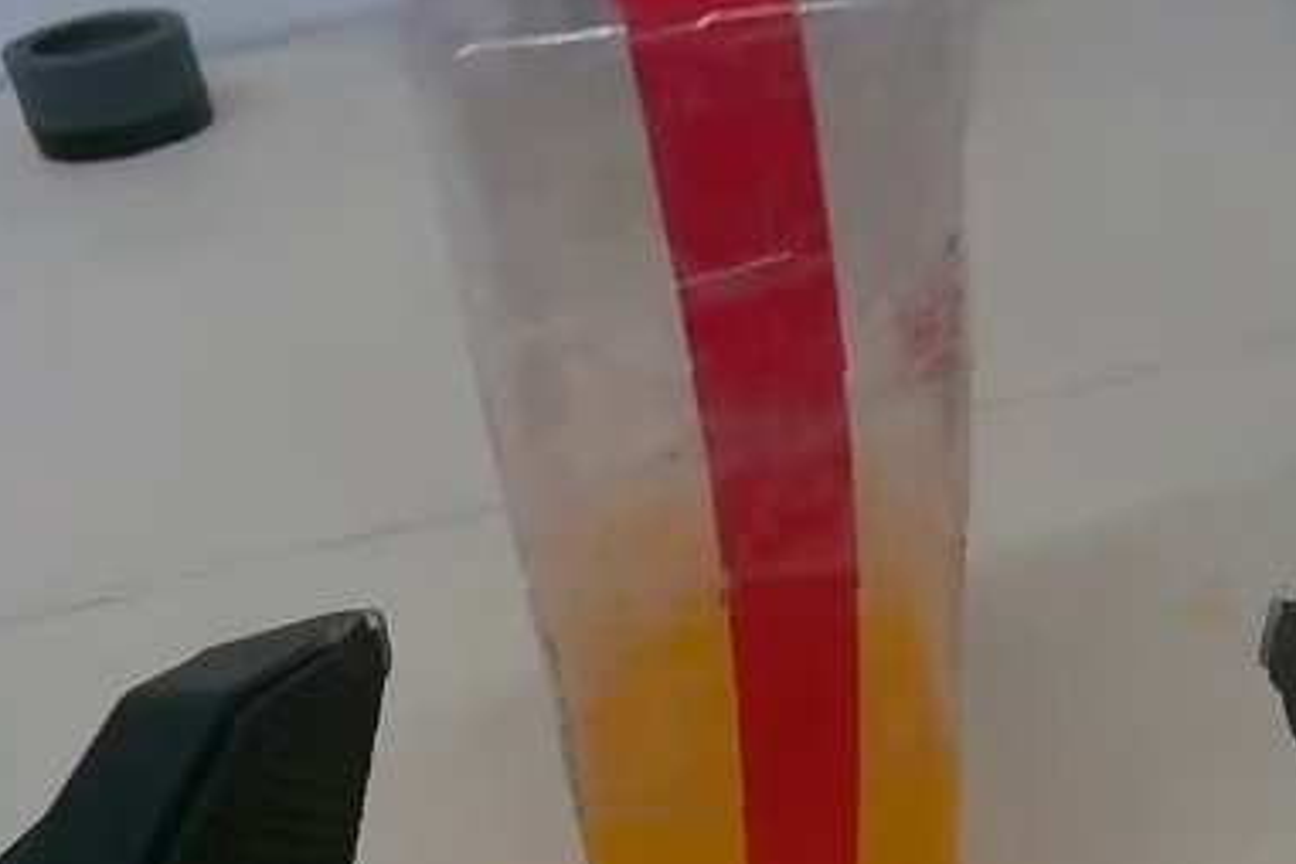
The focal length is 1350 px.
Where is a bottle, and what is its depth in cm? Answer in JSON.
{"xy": [692, 25], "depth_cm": 9.6}
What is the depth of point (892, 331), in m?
0.111
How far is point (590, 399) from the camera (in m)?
0.113
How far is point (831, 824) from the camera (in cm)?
14.2
